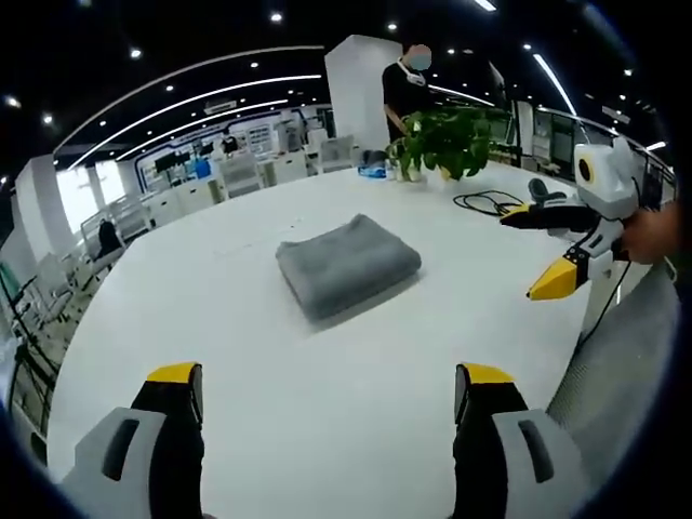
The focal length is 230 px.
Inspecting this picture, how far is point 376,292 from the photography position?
310 mm

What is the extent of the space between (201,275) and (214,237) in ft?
0.692

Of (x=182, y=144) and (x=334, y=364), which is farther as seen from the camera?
(x=182, y=144)

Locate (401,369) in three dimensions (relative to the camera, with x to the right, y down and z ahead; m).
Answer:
(0.065, 0.108, 0.211)

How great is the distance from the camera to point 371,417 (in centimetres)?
17.2

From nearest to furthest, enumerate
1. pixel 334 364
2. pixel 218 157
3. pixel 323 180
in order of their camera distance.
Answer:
pixel 334 364
pixel 323 180
pixel 218 157

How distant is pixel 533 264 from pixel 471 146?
0.421 m

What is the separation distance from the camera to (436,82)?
406.1 centimetres

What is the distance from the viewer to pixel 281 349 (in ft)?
0.822

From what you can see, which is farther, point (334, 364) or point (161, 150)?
point (161, 150)

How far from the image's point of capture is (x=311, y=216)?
606mm

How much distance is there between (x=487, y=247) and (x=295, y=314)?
1.220 feet

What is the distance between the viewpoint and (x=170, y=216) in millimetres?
2125

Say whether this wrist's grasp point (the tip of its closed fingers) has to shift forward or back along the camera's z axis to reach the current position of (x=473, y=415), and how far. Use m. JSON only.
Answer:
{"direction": "back", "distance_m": 0.063}

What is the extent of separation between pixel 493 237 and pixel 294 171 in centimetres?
259.3

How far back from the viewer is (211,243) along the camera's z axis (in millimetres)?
553

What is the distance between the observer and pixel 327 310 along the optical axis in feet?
0.915

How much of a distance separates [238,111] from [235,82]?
155.0cm

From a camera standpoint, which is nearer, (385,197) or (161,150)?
(385,197)

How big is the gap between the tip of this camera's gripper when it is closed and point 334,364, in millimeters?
117

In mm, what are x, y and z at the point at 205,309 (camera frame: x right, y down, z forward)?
(-214, 74, 323)

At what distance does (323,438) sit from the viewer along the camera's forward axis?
6.22 inches

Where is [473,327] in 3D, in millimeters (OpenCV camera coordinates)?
(164, 77, 237)

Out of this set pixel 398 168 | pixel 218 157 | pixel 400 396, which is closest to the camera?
pixel 400 396

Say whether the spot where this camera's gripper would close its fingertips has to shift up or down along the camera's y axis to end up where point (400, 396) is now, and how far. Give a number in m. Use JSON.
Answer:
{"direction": "down", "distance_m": 0.075}

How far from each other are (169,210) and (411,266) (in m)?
2.798

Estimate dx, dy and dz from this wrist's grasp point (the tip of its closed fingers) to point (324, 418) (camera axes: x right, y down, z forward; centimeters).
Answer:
(-1.0, 9.1, 5.1)
